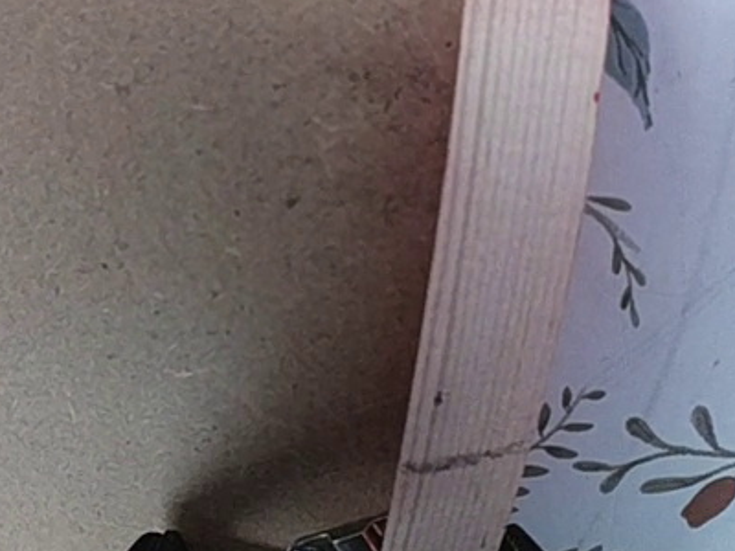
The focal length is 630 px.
Point (x=515, y=463) has a depth from the camera of 7.8 cm.
As the crow flies, point (x=269, y=2) to point (x=651, y=419) is 8.3 cm.
Point (x=350, y=368) lies at roughly 9.2 cm from the camera.
Judging by eye, point (x=269, y=2) is 8.1 cm from the camera.
Relative to the camera, point (x=351, y=228) sits at a depth of 8.7 cm.
The camera sees point (x=651, y=419) at a depth of 8.8 cm.
Seen from the camera, point (x=203, y=344) lies at a depth of 9.5 cm.
